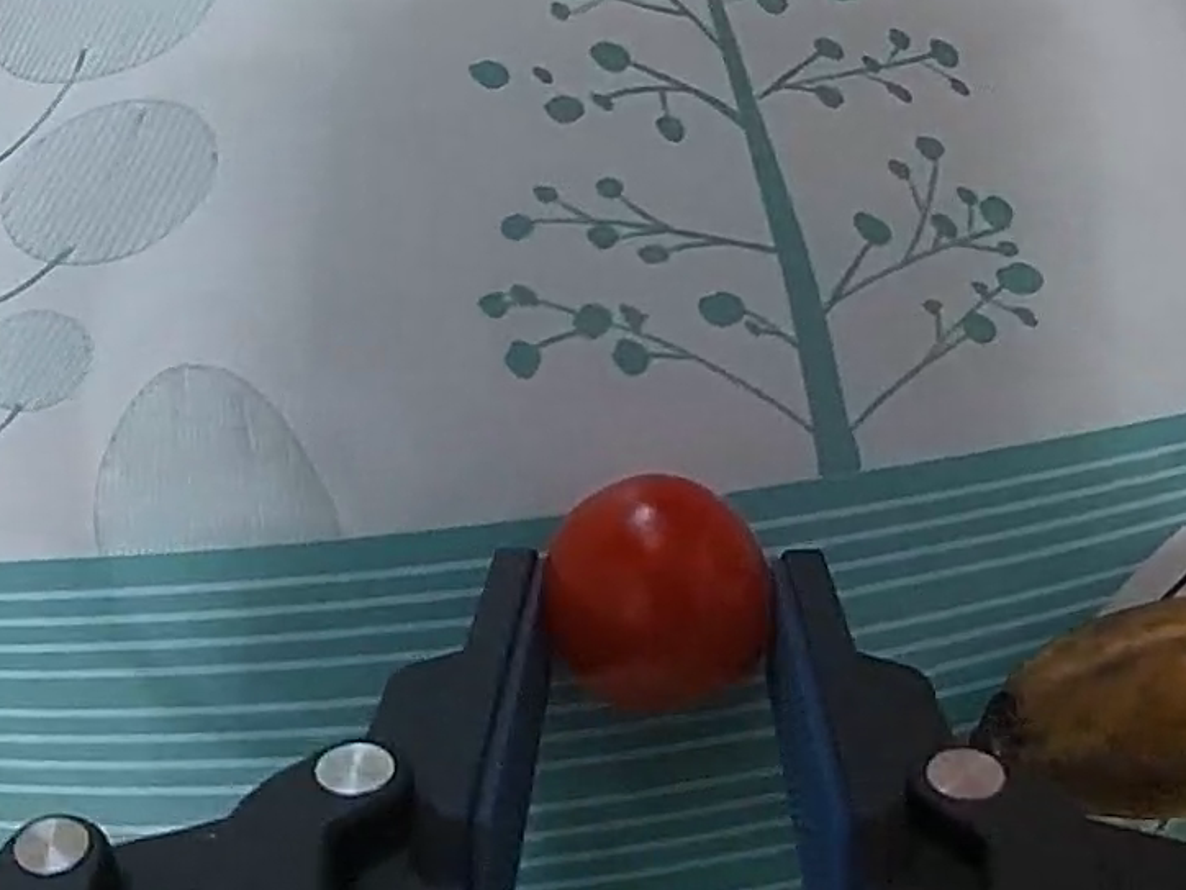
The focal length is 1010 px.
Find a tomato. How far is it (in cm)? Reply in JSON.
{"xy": [657, 589], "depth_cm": 10.8}
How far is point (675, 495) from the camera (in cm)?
11.4
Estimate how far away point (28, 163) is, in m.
0.138
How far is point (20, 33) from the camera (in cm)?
14.3
